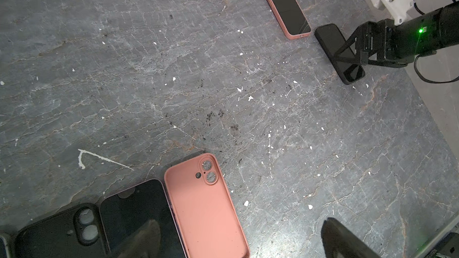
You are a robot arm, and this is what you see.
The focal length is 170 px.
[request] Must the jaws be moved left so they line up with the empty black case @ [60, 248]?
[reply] Yes
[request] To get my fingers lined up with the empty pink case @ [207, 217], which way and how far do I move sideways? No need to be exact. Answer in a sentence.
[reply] Lining my fingers up with the empty pink case @ [207, 217] takes a sideways move of 5 cm to the left.
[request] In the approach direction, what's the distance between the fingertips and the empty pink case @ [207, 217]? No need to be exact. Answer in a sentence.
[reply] Measured along the approach axis, the fingertips are short of the empty pink case @ [207, 217] by 10 cm.
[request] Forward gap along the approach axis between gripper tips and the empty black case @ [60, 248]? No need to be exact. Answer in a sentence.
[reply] Measured along the approach axis, the fingertips are short of the empty black case @ [60, 248] by 5 cm.
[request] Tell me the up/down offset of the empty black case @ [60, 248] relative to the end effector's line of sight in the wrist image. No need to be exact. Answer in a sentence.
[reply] Looking through the wrist camera, the vertical separation between the gripper's forward line and the empty black case @ [60, 248] is 10 cm down.
